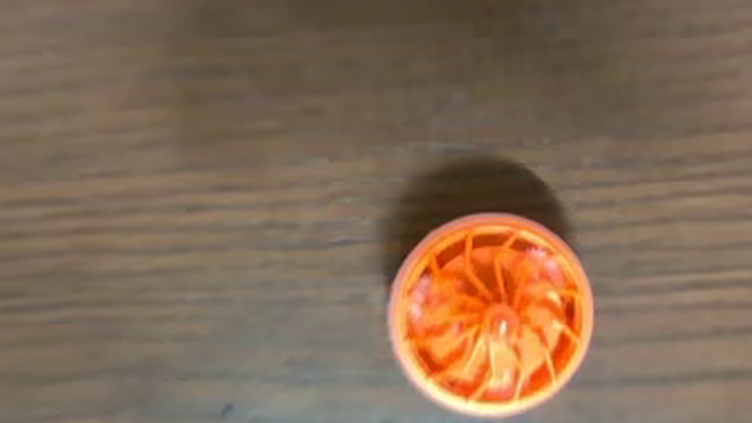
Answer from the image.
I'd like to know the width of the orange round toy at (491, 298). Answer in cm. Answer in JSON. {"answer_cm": 5.2}
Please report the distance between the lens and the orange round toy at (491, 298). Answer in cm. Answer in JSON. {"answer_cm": 18.6}
